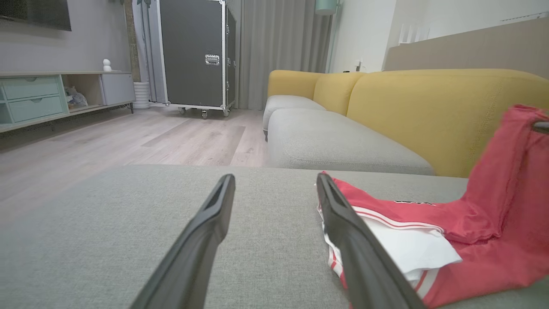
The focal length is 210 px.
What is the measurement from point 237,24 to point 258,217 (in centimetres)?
372.6

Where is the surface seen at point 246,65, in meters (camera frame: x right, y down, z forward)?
(-0.460, -1.619, 3.447)

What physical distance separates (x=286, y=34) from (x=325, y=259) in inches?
147.69

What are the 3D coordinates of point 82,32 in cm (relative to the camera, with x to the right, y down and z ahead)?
(-203.7, -138.7, 210.1)

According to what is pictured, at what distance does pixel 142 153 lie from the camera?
1462 millimetres

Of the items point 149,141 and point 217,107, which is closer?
point 149,141

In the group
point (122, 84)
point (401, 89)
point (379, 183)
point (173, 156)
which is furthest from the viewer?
point (122, 84)

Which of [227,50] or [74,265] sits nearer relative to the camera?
[74,265]

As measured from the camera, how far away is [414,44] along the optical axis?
1399mm

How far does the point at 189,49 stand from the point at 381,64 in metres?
1.995

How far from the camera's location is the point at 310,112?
1393 mm

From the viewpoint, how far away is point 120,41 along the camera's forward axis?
8.847 feet

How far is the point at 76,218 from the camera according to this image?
11.07 inches

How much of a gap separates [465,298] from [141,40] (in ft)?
13.304

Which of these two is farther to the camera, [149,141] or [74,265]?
[149,141]

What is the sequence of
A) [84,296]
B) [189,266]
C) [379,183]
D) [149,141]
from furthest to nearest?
1. [149,141]
2. [379,183]
3. [84,296]
4. [189,266]

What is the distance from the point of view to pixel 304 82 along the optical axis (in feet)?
8.939

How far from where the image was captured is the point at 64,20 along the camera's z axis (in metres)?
1.817

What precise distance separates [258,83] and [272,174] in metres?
3.412

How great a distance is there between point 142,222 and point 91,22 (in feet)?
10.289

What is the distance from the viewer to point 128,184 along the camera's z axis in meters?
0.376

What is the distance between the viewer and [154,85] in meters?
3.435

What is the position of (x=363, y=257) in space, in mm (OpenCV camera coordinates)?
(27, 29, 64)
